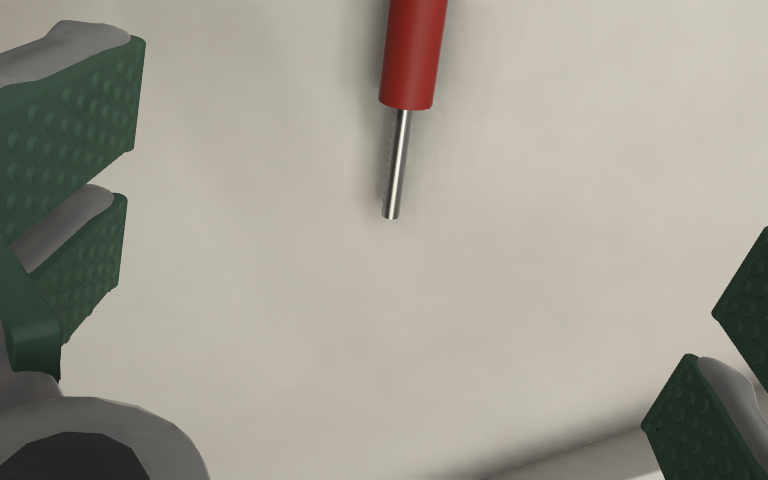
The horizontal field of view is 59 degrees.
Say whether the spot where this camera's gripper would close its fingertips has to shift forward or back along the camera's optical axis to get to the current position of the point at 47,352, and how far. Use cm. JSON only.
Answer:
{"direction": "back", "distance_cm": 7.9}

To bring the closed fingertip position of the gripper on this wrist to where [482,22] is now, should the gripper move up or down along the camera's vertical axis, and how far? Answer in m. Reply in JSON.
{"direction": "up", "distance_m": 0.111}

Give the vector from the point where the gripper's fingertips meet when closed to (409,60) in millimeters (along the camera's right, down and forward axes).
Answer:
(5, -88, 192)

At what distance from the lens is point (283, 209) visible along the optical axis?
0.394 meters

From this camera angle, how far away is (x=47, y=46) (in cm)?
9.5

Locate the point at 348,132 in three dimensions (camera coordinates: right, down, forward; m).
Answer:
(-0.019, -0.059, 0.369)

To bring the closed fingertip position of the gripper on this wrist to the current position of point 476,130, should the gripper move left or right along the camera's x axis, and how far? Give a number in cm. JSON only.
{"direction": "right", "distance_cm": 4.2}

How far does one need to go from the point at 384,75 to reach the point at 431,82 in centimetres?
2.3

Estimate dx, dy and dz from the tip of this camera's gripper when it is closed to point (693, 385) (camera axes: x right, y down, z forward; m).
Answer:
(0.052, 0.025, 0.001)

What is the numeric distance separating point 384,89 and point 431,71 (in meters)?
0.025

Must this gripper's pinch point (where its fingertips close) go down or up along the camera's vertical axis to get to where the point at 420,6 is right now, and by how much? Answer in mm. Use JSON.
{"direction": "up", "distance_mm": 110}

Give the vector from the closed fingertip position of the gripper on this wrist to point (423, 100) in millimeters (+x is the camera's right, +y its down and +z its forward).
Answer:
(12, -71, 203)

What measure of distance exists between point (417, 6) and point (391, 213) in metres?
0.111

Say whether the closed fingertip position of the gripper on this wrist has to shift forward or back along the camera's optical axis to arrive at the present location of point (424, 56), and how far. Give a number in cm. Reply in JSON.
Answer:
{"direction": "forward", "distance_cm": 19.2}

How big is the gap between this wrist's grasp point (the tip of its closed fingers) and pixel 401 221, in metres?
0.263

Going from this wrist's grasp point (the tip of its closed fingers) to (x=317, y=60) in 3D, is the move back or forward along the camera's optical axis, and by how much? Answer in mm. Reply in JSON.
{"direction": "forward", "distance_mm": 223}

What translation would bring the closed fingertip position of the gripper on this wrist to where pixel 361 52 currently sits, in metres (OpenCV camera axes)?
(-0.019, -0.099, 0.219)

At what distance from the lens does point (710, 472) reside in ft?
0.389

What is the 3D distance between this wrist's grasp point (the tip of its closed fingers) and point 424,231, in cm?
26.6

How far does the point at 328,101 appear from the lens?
0.361 meters
